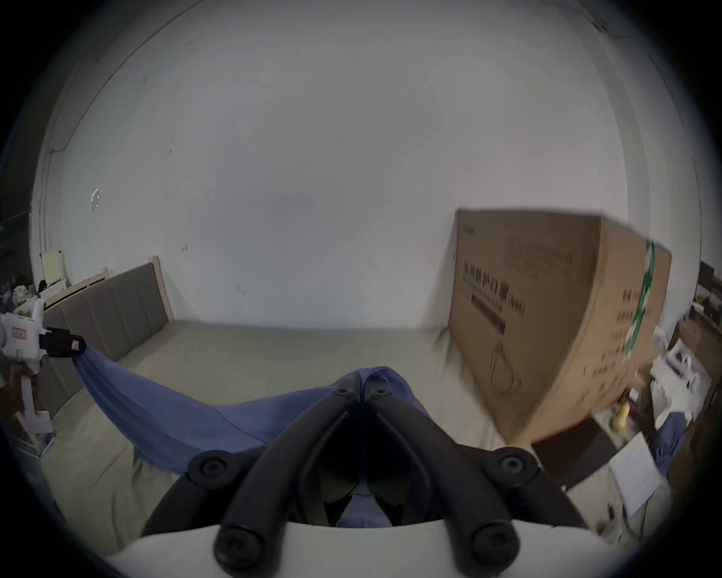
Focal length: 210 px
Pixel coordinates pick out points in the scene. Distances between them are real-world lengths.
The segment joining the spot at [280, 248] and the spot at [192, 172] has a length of 61.8 centimeters.
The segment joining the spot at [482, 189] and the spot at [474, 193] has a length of 4.4 centimeters.
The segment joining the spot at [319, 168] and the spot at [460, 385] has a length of 85.9 centimeters.
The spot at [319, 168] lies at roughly 70.2 centimeters from the camera.
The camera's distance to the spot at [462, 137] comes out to 62.0 centimeters.
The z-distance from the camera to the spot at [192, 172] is 70.2 centimeters.
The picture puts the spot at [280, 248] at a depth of 81.0 centimeters.
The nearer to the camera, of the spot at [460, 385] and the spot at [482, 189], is the spot at [460, 385].
